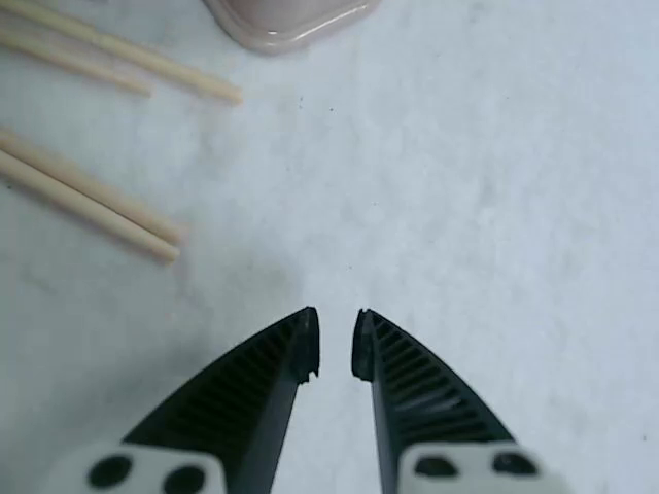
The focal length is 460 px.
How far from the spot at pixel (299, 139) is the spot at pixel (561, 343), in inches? 4.8 in
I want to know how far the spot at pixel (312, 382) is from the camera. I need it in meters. 0.143 m
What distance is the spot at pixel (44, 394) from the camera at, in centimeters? 11.9 cm
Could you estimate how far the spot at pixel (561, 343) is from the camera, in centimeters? 17.6 cm
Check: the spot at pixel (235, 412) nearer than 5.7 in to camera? Yes
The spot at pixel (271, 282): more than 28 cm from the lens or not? No
